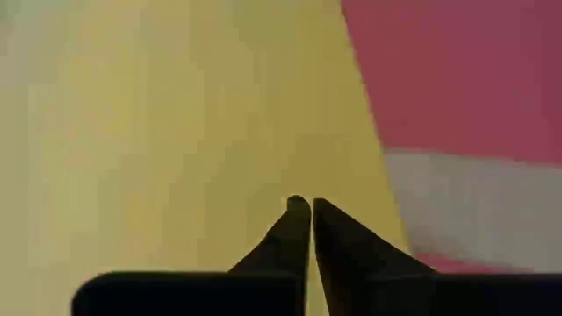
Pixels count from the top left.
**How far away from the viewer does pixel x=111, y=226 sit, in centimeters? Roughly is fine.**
17 cm

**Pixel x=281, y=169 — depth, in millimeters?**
165 mm

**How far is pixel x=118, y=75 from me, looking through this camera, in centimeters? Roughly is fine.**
19 cm

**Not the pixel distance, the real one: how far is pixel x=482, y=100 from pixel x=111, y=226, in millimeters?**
229 mm

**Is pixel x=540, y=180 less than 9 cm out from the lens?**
No

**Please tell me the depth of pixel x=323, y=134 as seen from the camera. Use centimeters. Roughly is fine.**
17 cm

